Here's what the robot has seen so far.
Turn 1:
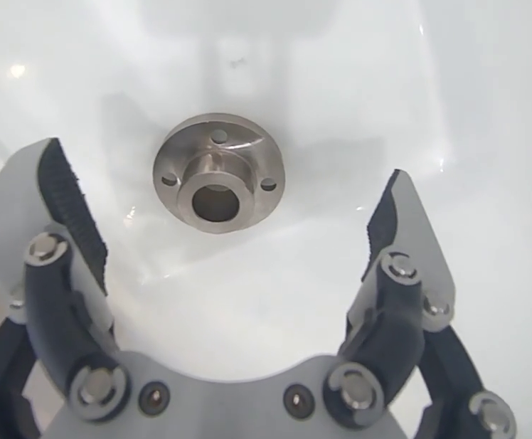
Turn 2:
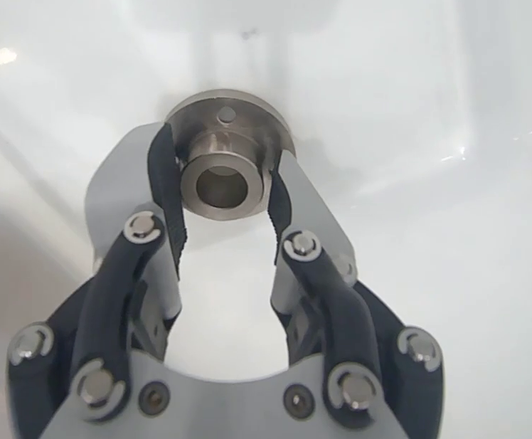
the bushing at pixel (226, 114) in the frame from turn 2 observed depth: 4.7 in.
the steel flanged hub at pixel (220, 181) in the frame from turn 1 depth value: 5.0 in.
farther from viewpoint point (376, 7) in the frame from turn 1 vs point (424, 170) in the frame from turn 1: Point (424, 170) in the frame from turn 1.
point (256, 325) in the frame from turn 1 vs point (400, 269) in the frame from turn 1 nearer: Point (400, 269) in the frame from turn 1.
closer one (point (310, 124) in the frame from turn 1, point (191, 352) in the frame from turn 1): Point (310, 124) in the frame from turn 1.
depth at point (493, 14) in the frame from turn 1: 4.4 in.
